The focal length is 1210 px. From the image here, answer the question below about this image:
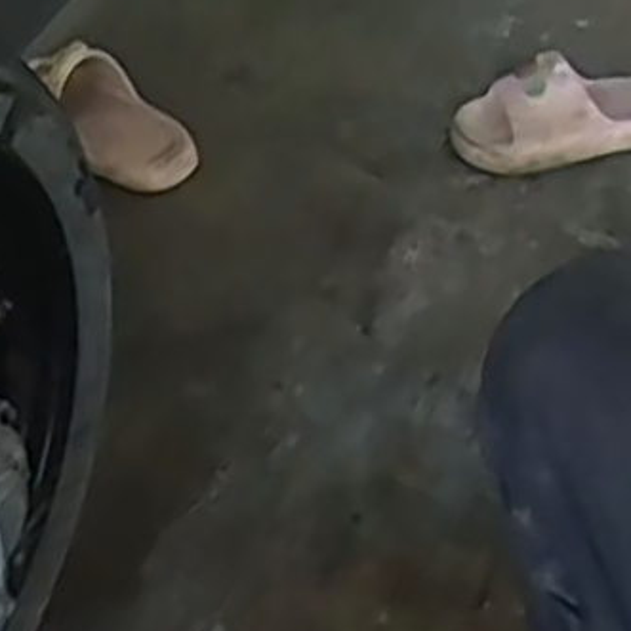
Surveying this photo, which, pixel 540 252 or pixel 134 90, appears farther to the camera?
pixel 134 90

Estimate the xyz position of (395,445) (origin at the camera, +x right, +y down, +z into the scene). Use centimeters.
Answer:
(6.4, 10.3, 97.8)

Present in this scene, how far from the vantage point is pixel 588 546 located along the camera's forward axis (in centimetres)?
45.0

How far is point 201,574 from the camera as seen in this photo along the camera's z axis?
2.942 ft

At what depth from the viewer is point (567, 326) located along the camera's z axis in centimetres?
44.8

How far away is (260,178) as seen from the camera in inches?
46.65

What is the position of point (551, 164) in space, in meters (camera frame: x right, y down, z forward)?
(0.237, -0.151, 1.196)

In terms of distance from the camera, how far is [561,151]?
1.19 meters

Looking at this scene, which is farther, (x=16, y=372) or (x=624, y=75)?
(x=624, y=75)

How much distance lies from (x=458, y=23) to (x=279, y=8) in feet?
0.74

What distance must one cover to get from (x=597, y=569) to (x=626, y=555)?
1.5 cm

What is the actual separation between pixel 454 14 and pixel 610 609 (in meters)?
1.05

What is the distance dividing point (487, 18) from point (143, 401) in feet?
2.27

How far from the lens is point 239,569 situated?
0.90 m

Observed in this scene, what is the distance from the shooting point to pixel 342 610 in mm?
880

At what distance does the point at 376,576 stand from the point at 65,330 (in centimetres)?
29.7

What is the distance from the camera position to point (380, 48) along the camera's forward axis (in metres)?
1.40

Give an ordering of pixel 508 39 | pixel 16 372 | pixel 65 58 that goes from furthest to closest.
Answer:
1. pixel 508 39
2. pixel 65 58
3. pixel 16 372

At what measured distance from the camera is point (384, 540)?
3.035 feet

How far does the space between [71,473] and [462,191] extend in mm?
513

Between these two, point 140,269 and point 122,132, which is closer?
point 140,269

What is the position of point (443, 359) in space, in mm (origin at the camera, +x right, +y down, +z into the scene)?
(108, 36, 1019)

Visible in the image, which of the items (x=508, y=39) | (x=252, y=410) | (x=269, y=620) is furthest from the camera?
(x=508, y=39)
